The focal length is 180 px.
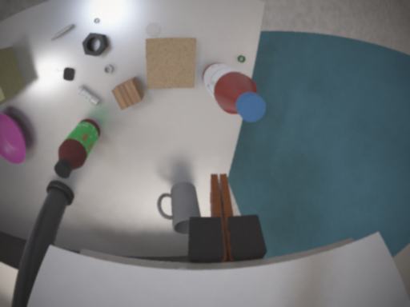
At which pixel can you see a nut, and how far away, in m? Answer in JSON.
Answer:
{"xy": [105, 69], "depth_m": 0.259}

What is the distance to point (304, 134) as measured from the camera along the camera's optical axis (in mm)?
493

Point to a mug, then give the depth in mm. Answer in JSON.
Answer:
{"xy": [181, 206], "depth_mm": 384}

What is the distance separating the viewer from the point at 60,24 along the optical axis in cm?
19.0

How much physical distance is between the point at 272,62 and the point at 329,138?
41.4cm

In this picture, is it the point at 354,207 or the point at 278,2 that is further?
the point at 278,2

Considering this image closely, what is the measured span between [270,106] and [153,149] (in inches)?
20.29

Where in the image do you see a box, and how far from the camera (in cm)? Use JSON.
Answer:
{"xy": [170, 62], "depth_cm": 26.4}

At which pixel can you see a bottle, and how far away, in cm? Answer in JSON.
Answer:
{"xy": [234, 91], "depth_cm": 19.3}

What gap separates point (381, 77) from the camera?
8.69 inches

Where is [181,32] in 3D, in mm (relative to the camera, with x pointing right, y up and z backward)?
(-39, 202, -254)

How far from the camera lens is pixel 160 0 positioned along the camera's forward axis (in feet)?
0.702

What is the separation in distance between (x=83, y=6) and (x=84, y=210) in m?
0.527

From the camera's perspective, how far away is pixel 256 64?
2.523 feet

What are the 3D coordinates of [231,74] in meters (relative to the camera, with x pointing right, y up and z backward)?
(0.033, 0.098, -0.207)

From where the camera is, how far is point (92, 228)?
0.512 meters

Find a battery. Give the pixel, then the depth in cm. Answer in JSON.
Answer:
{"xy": [87, 96], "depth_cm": 27.1}

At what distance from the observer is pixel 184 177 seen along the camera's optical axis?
439 mm

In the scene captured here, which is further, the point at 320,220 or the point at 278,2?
the point at 278,2

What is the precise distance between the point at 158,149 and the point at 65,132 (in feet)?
0.713

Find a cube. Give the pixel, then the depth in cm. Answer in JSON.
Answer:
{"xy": [128, 93], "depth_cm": 26.3}

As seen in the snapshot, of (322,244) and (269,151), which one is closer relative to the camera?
(322,244)

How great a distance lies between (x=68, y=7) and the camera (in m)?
0.176
